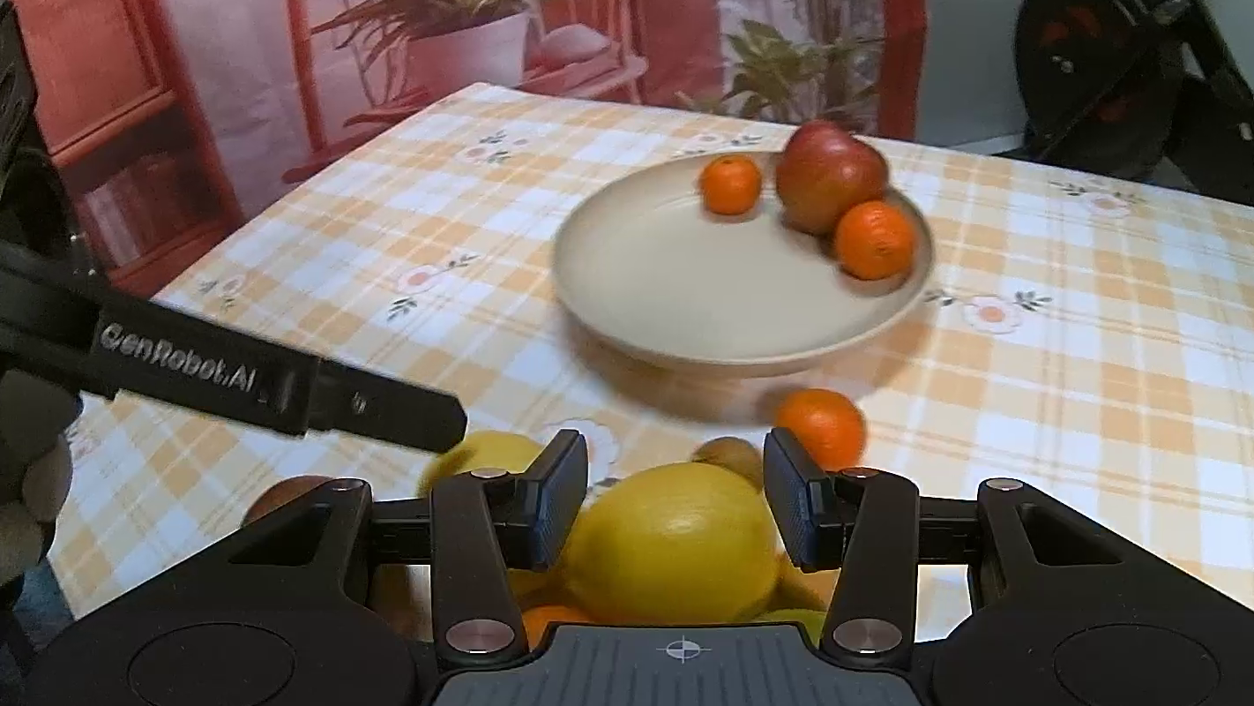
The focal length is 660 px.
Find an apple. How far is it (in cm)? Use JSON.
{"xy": [830, 171], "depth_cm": 32.8}
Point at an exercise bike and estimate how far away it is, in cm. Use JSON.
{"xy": [1109, 24], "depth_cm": 98.4}
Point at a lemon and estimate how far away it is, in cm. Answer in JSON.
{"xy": [678, 542], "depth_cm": 17.0}
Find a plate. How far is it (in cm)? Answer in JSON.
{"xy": [678, 287], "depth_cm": 34.1}
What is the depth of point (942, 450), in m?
0.242
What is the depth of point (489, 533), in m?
0.078
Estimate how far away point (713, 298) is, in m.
0.331
